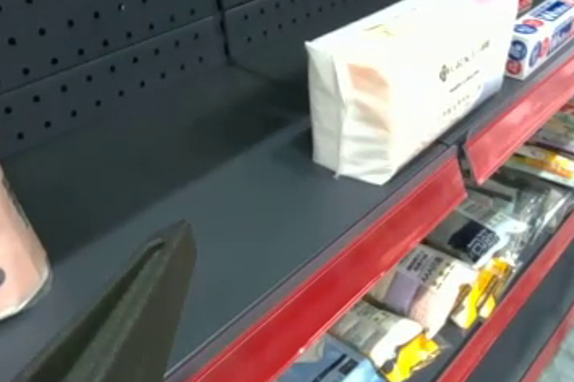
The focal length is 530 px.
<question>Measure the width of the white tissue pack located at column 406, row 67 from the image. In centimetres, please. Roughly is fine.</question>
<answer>10</answer>
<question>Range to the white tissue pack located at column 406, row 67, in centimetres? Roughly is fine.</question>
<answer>37</answer>
